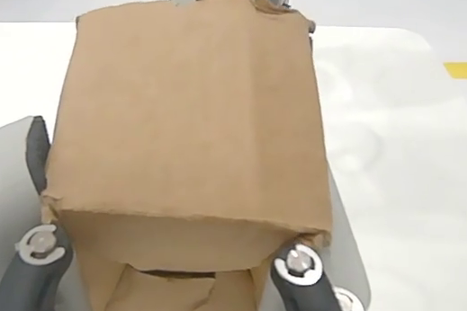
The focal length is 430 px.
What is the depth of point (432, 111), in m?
0.416
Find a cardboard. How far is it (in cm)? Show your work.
Pixel: (189, 163)
Edge pixels: (46, 188), (326, 161)
Span in pixels = √((326 − 46)² + (188 − 161)²) = 281 px
Actual span ≈ 6.6 cm
Depth = focal length × actual span / span in pixels = 430 × 6.6 / 281 = 10.1 cm
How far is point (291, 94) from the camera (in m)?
0.109
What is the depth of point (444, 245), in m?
0.306
